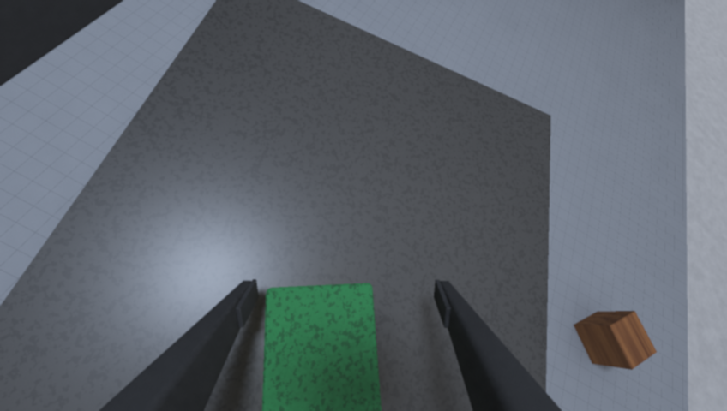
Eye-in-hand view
To face the sponge @ <321, 349> head-on, the hand should translate 1.4 cm to the left and 3.0 cm down.
For the TCP to aim directly at the spot at <115, 104>, the required in-plane correction is 17.2 cm to the left and 10.2 cm up.
Compared with the jaws, the spot at <36, 74> is off to the left.
From the hand's current position, the block @ <615, 339> is to the right.
Looking down the gripper's axis, the fingertips are behind the block @ <615, 339> by 3.2 cm.
Seen from the wrist camera, the block @ <615, 339> sits off the gripper axis vertically, at 7.1 cm down.
